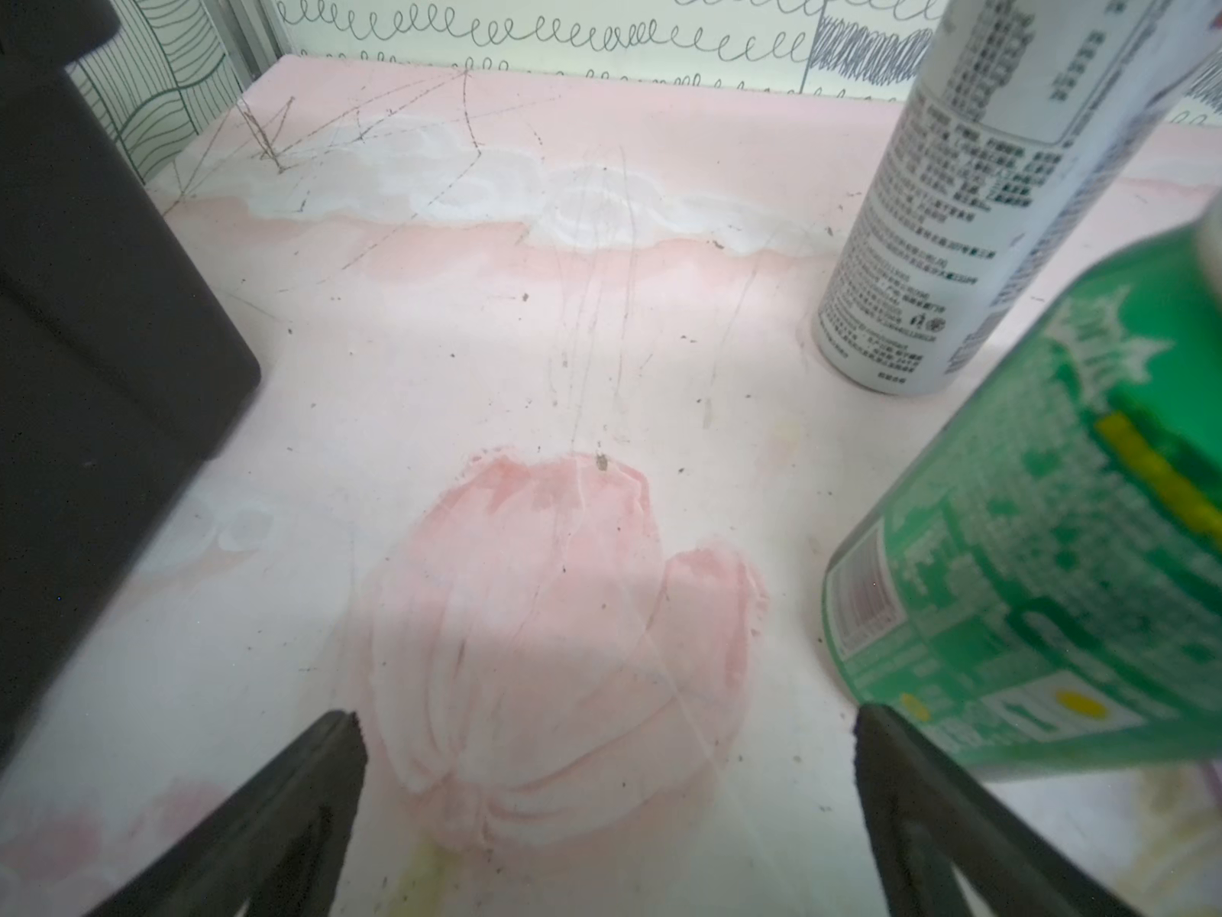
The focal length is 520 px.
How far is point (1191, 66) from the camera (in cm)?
10.9
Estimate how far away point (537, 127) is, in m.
0.304
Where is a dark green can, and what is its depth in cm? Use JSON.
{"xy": [1087, 590], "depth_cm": 6.9}
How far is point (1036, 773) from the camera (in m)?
0.100
